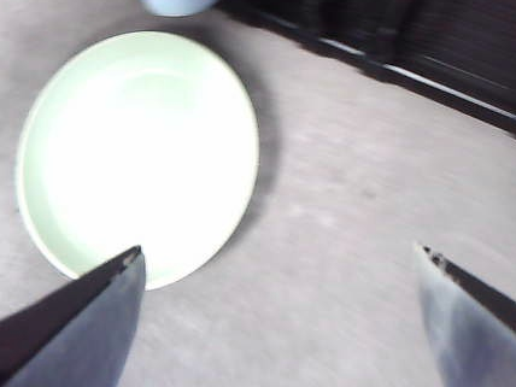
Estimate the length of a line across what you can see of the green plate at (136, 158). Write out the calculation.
Actual span ≈ 19.7 cm
Opposite edges: (19, 141), (256, 174)
Apparent span = √((256 - 19)² + (174 - 141)²) = 239 px
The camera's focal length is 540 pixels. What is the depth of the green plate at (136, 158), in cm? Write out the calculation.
Distance = focal length × actual span / apparent span = 540 × 19.7 / 239 = 44.5 cm
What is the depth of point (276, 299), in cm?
39.0
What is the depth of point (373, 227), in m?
0.382
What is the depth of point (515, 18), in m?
0.377
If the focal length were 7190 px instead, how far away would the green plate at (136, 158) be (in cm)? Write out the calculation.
Distance = focal length × actual span / apparent span = 7190 × 19.7 / 239 = 592.6 cm
